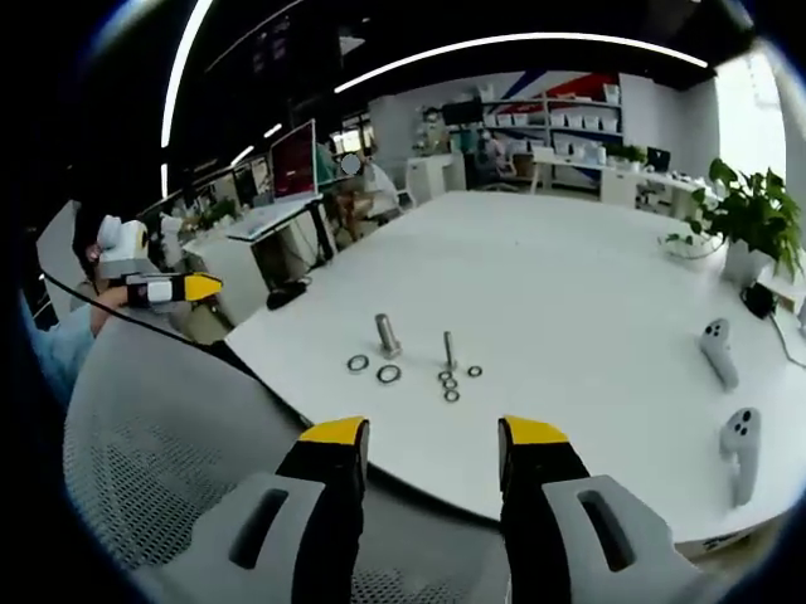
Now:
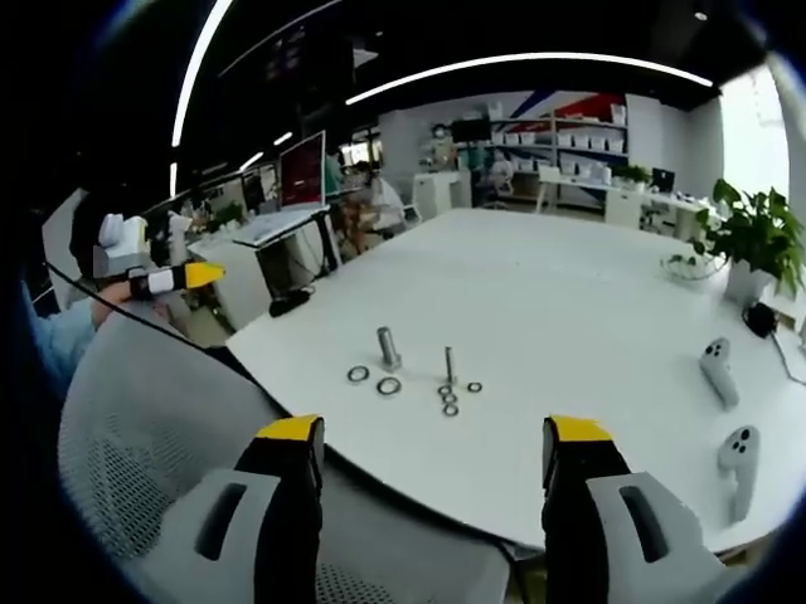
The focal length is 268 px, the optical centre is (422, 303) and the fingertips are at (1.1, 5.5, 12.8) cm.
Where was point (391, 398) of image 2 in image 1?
[391, 385]
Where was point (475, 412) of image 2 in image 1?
[476, 396]
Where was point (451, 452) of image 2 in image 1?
[453, 438]
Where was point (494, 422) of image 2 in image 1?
[495, 406]
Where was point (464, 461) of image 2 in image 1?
[465, 447]
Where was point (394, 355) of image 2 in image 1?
[393, 342]
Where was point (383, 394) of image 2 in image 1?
[383, 382]
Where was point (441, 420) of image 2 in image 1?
[442, 406]
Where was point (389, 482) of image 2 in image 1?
[387, 468]
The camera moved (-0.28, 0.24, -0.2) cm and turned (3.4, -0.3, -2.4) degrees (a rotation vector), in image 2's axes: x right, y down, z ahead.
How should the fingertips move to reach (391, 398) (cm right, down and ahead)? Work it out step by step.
In image 1: (391, 385)
Lens distortion: small
Without the rotation = (391, 385) rotated by (-3.4, 0.3, 2.4) degrees = (388, 401)
Disparity in x = 388 - 391 = -3 px, too small to triangulate
Depth by eye ≈ 34.0 cm
Right of the camera ≈ -4.3 cm
Down from the camera ≈ 12.7 cm
From the fingertips = (right, down, depth) - fingertips = (-4.3, 12.7, 34.0) - (1.1, 5.5, 12.8) = (-5.4, 7.2, 21.2) cm
If I closed now, would that point be between the fingertips? no
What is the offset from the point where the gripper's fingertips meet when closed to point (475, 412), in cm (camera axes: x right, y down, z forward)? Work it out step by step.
In image 1: (476, 396)
Lens distortion: small
Without the rotation = (476, 396) rotated by (-3.4, 0.3, 2.4) degrees = (474, 417)
Disparity in y = 417 - 412 = 5 px, too small to triangulate
Depth by eye ≈ 30.1 cm
Right of the camera ≈ 6.4 cm
Down from the camera ≈ 13.2 cm
From the fingertips = (right, down, depth) - fingertips = (6.4, 13.2, 30.1) - (1.1, 5.5, 12.8) = (5.3, 7.7, 17.3) cm
If I closed now, would that point be between the fingertips? no
